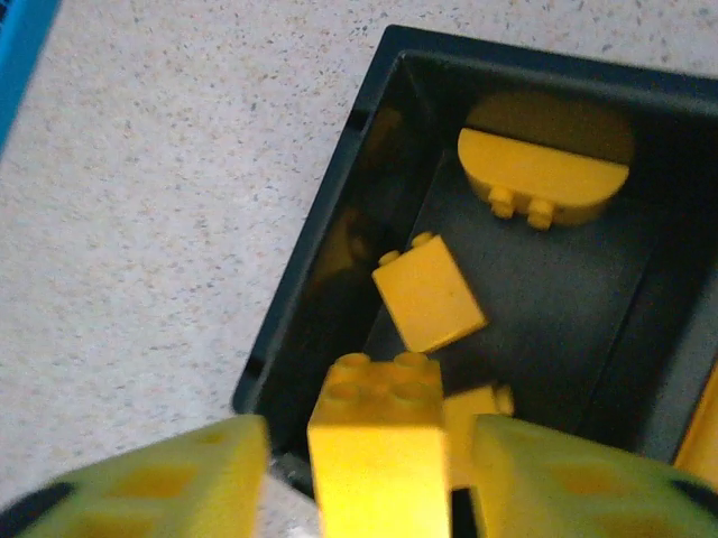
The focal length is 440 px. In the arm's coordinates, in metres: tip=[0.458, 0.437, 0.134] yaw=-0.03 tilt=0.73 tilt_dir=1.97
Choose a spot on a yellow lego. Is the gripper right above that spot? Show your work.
Yellow lego: at (379, 437)
Where the gripper would land: (367, 436)
Offset right in the picture ≈ 0.003 m
Offset up in the picture ≈ -0.001 m
Picture right, in the arm's axes = (cos(yaw), sin(yaw)) = (cos(-0.03), sin(-0.03)) = (1.000, -0.030)
Picture up, in the arm's axes = (-sin(yaw), cos(yaw)) = (0.030, 1.000)
Move = offset right × picture right + offset up × picture up = 0.003 × (1.000, -0.030) + (-0.001) × (0.030, 1.000) = (0.003, -0.001) m
Goal = tip + move = (0.458, 0.437) + (0.003, -0.001) = (0.461, 0.436) m
Length of the move = √(0.003² + (-0.001)²) = 0.003 m
Lined up (within 0.02 m)? 0.003 < 0.02, so yes
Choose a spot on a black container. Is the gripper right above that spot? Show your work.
Black container: at (505, 58)
Where the gripper would land: (367, 436)
Offset right in the picture ≈ 0.033 m
Offset up in the picture ≈ 0.104 m
Picture right, in the arm's axes = (cos(yaw), sin(yaw)) = (cos(-0.03), sin(-0.03)) = (1.000, -0.030)
Picture up, in the arm's axes = (-sin(yaw), cos(yaw)) = (0.030, 1.000)
Move = offset right × picture right + offset up × picture up = 0.033 × (1.000, -0.030) + 0.104 × (0.030, 1.000) = (0.036, 0.103) m
Goal = tip + move = (0.458, 0.437) + (0.036, 0.103) = (0.494, 0.540) m
Length of the move = √(0.036² + 0.103²) = 0.109 m
Lined up (within 0.02 m)? 0.109 ≥ 0.02, so no
